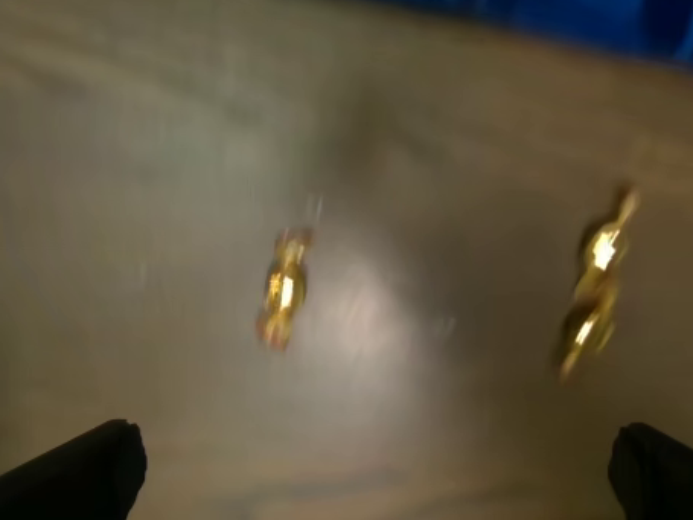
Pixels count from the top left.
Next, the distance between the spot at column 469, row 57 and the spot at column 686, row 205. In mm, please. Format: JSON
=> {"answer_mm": 141}
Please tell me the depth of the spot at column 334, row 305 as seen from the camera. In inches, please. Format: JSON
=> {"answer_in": 10.4}
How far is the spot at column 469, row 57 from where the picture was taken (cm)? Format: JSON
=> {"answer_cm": 24.0}
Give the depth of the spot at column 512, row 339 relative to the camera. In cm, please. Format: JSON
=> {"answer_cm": 26.9}
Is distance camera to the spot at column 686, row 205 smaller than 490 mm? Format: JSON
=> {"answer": true}
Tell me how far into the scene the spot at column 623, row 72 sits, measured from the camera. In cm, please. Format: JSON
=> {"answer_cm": 24.0}
